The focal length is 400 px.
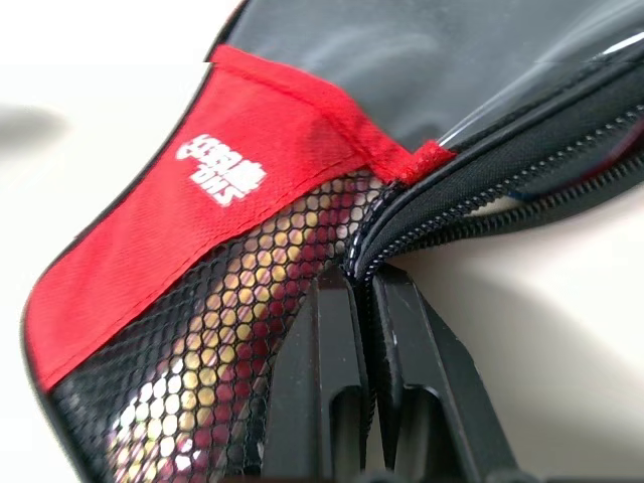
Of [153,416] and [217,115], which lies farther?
[217,115]

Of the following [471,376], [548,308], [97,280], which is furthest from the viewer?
[97,280]

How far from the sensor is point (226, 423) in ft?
0.286

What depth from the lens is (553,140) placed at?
69mm

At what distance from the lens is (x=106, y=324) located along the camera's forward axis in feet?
0.380

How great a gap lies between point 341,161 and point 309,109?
0.88 inches

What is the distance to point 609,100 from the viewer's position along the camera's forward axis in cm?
6.8

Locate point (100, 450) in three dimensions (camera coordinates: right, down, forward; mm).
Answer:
(-54, 52, 98)

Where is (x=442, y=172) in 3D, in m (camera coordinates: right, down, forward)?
(0.025, -0.014, 0.079)

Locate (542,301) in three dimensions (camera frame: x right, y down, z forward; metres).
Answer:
(0.053, 0.014, 0.092)

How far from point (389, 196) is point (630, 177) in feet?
0.173

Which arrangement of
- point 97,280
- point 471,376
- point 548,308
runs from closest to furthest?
point 471,376, point 548,308, point 97,280

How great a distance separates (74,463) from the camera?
100 mm

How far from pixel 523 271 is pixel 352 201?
4.5 centimetres

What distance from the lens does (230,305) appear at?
99 mm

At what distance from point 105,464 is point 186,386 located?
2.8cm

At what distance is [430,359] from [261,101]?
3.78 inches

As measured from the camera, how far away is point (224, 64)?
0.145 m

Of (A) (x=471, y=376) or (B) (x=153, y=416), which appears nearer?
(A) (x=471, y=376)

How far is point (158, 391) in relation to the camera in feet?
0.323

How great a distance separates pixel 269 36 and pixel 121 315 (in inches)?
4.37

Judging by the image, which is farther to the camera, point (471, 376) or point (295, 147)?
point (295, 147)

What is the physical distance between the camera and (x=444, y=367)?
64mm
